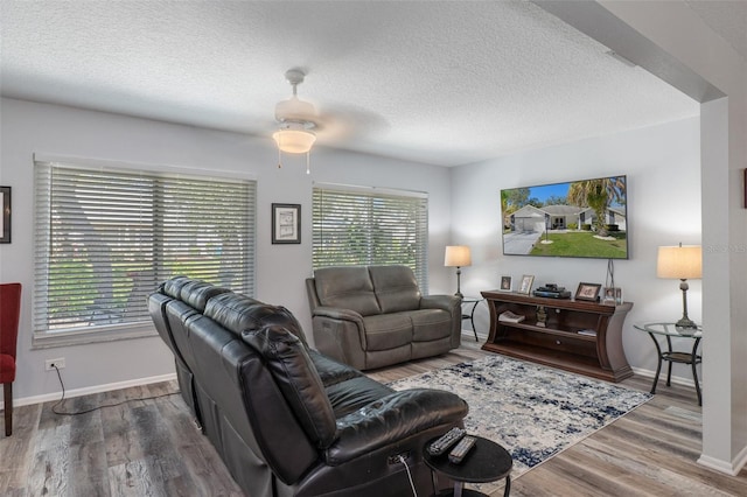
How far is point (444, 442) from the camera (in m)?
1.515
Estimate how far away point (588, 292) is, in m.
4.223
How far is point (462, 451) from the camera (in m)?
1.457
